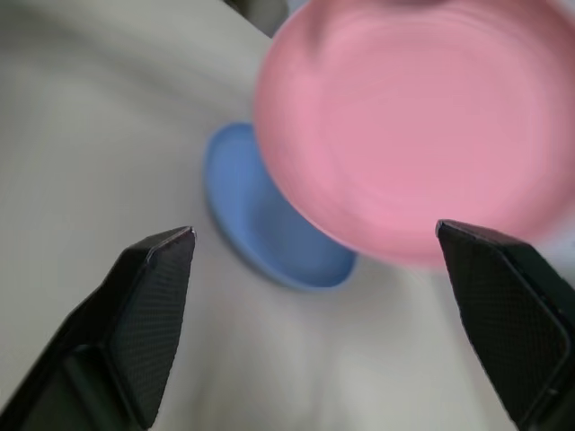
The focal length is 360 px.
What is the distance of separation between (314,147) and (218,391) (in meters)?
0.17

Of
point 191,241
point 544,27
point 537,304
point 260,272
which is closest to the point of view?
point 537,304

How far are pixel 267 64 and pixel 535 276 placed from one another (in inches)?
7.64

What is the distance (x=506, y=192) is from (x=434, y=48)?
102mm

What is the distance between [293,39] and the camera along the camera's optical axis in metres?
0.22

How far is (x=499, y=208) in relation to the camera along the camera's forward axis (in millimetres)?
203

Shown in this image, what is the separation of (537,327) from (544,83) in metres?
0.21

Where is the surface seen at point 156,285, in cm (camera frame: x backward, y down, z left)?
(-7.3, 1.5, 2.6)

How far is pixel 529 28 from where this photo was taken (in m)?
0.21

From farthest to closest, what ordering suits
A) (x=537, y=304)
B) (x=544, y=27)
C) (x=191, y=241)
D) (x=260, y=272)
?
(x=260, y=272) → (x=544, y=27) → (x=191, y=241) → (x=537, y=304)

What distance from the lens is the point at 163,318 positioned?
0.08 meters

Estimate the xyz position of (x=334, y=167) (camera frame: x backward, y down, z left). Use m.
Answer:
(-0.225, -0.030, -0.033)

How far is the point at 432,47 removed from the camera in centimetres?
22.6

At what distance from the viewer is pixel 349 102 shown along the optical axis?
23.0cm

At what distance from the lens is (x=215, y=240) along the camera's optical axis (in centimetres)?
28.4

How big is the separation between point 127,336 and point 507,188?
21.8cm

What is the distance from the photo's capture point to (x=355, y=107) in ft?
0.75

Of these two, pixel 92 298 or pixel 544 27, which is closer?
pixel 92 298

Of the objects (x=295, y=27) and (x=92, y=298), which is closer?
(x=92, y=298)

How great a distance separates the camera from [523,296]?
66 millimetres

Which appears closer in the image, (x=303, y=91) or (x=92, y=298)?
(x=92, y=298)

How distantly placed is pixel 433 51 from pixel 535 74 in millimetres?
61

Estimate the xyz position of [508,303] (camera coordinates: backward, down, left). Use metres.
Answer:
(-0.070, 0.017, -0.045)
